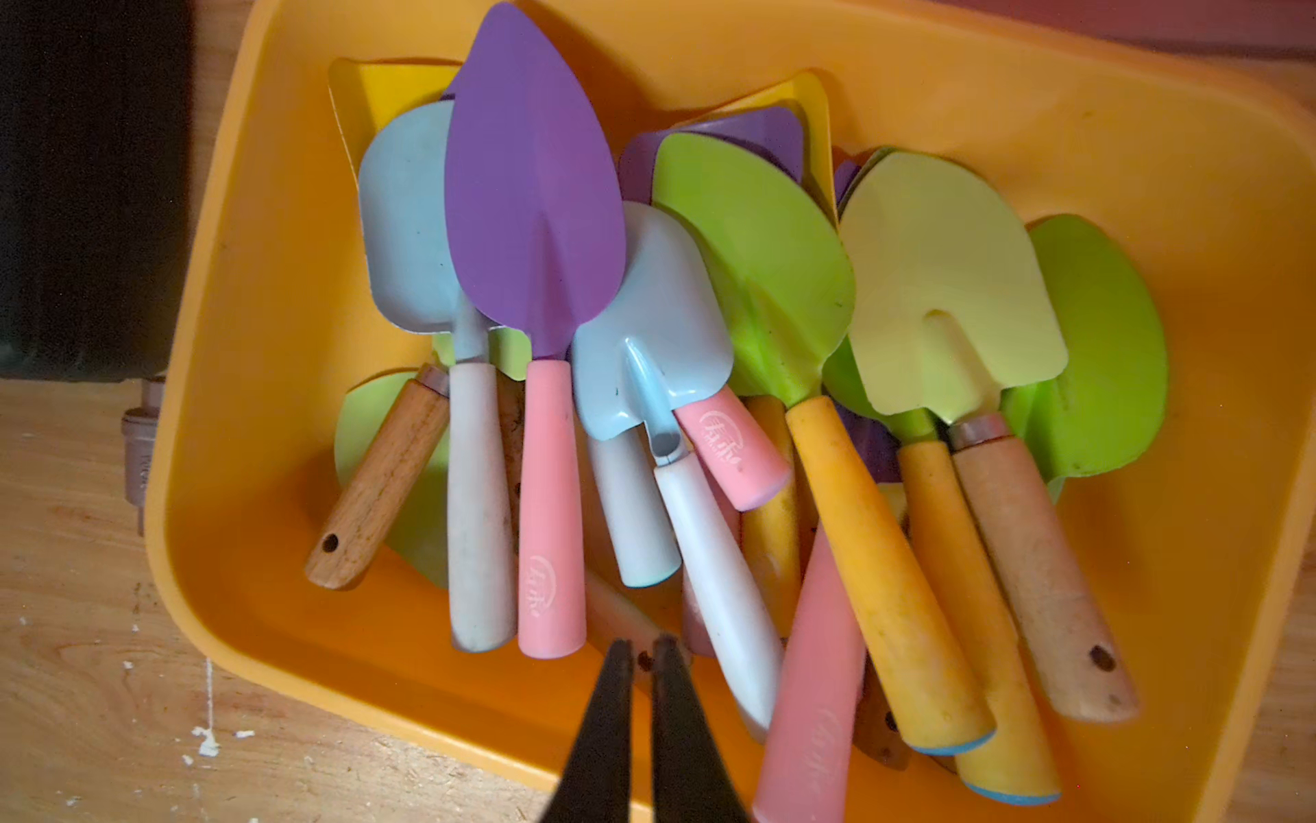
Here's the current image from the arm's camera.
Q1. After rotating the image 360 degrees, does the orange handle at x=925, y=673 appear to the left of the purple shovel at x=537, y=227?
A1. no

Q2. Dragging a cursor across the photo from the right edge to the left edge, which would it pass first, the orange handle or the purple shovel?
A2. the orange handle

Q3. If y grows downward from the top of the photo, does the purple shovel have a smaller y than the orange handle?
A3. yes

